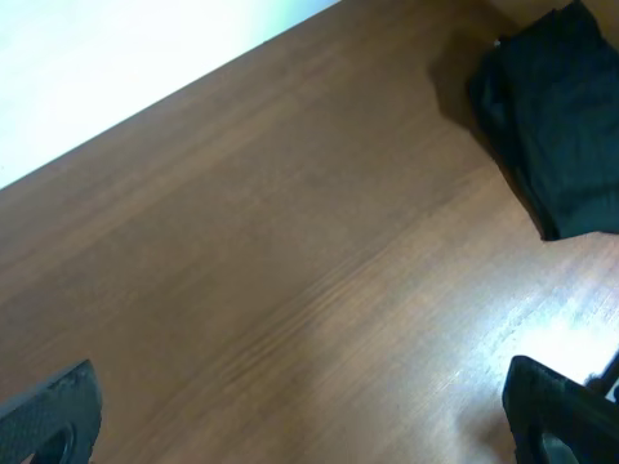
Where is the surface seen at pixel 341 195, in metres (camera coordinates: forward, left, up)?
(0.634, -0.048, 0.055)

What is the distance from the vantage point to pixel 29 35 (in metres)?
0.454

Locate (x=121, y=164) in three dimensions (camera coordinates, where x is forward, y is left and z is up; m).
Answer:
(0.613, 0.276, 0.100)

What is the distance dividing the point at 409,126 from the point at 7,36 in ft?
1.821

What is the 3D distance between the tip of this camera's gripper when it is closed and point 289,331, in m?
0.460

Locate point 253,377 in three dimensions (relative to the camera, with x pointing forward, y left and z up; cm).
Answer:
(51.7, 6.9, -18.0)

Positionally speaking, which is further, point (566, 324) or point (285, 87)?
point (285, 87)

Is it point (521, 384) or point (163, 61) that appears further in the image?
point (163, 61)

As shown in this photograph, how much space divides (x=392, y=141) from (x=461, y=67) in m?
0.228

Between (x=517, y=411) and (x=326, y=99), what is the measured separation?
0.667 metres

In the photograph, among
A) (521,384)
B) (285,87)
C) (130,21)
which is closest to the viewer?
(521,384)

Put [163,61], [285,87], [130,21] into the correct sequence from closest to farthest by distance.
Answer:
[130,21] → [163,61] → [285,87]

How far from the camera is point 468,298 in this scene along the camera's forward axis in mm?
591

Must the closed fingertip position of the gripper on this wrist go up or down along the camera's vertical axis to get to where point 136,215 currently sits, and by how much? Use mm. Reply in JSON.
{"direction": "up", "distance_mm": 57}

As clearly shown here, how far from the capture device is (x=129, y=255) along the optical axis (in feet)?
1.837

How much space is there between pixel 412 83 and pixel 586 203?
1.121ft

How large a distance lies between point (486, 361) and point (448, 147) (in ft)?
1.118

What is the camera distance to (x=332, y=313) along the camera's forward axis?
56.0 cm

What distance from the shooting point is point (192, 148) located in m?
0.637

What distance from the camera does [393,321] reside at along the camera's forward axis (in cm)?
56.5

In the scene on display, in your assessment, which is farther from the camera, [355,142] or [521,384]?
[355,142]

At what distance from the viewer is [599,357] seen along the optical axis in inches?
22.73

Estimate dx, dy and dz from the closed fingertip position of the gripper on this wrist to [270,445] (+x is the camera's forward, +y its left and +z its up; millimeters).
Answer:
(394, 45, -217)

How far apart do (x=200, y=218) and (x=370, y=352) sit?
29.7cm

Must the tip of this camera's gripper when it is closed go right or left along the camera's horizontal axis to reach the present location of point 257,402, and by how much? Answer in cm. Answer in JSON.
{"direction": "left", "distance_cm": 6.2}

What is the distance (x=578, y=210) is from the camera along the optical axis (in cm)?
63.1

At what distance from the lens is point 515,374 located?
0.299 ft
